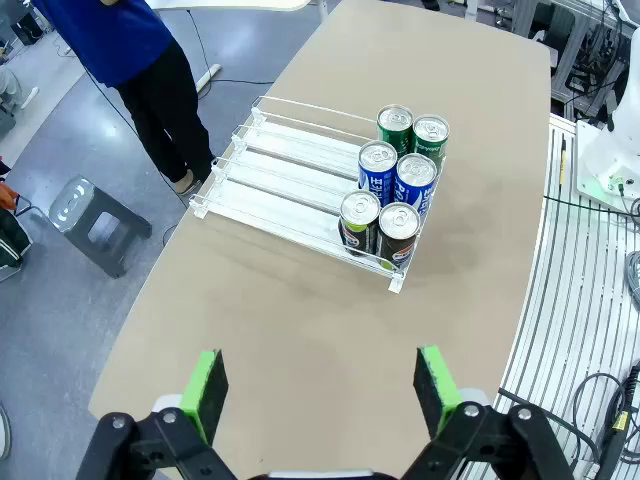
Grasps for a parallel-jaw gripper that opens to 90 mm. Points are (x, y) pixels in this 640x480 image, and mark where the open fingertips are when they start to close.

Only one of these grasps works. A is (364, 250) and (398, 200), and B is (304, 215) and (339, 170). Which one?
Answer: A

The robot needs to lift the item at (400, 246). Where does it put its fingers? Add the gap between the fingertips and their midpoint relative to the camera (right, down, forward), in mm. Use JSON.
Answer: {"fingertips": [[328, 224], [382, 196]], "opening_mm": 83, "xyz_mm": [47, -44, 481]}

